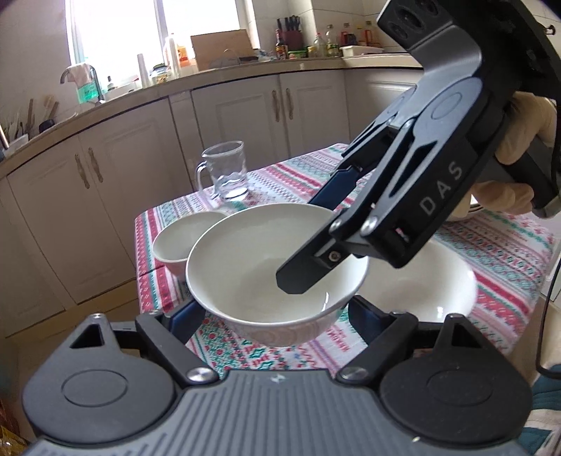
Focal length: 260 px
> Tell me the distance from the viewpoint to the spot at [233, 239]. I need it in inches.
Approximately 7.3 inches
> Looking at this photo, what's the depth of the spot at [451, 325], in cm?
Approximately 7.6 centimetres
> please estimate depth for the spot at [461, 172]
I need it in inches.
Approximately 2.4 inches
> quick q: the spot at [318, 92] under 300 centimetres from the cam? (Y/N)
Y
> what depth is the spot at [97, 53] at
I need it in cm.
Approximately 89.1 centimetres
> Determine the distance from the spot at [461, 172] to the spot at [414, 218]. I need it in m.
Approximately 0.021 metres
